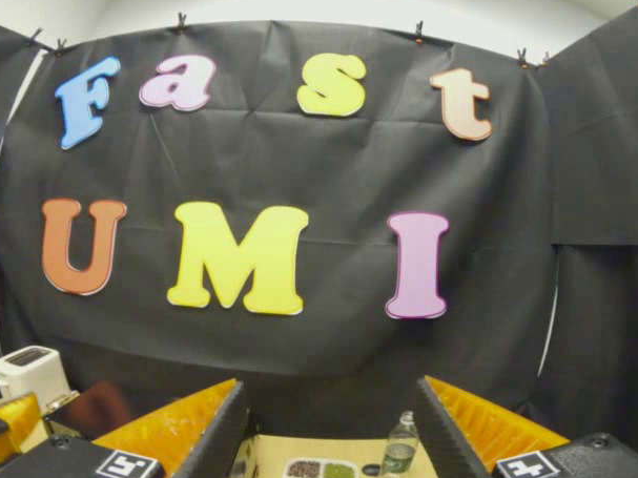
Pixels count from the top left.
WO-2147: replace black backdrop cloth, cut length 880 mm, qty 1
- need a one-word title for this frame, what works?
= Letters
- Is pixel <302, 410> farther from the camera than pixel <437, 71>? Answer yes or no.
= no
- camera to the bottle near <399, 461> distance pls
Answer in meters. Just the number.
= 0.50
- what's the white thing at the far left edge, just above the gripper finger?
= looks like a toaster
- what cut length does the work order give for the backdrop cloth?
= 880 mm
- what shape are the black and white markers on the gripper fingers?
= roughly square
